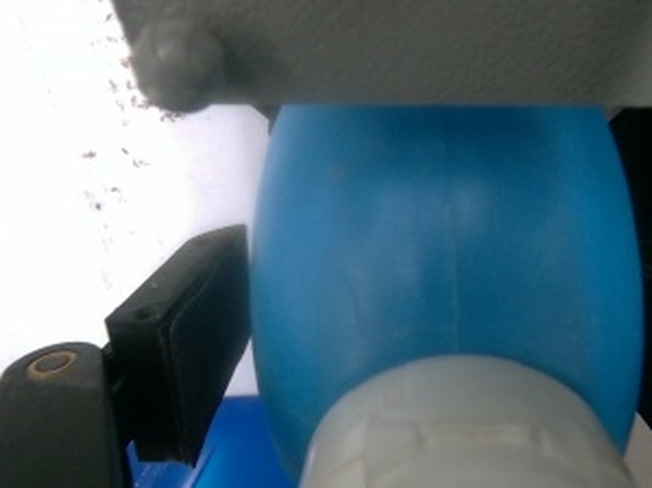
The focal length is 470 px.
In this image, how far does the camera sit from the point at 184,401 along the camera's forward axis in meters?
0.076

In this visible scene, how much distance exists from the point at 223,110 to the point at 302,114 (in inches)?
8.05

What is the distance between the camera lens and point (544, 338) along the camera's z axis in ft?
0.210

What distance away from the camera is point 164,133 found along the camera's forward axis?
10.90 inches

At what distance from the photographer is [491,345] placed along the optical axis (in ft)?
0.210

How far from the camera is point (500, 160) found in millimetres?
65

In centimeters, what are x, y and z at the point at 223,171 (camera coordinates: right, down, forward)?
(-5.9, -4.3, 28.0)

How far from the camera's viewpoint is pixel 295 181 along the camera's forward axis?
7.3cm

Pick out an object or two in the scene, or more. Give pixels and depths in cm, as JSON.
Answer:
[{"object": "pale ribbed cap", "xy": [463, 436], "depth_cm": 5.0}]

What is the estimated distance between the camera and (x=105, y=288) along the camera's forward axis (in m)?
0.323

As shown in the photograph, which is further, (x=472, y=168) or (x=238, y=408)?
(x=238, y=408)

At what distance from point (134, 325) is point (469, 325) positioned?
4.8 cm

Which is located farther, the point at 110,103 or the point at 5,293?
the point at 5,293

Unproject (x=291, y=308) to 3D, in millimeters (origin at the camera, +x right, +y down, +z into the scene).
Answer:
(-5, 9, 70)

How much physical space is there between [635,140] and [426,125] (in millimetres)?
416

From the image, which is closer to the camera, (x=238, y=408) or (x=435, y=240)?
(x=435, y=240)

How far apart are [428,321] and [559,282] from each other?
0.77 inches

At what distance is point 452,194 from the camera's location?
65 millimetres
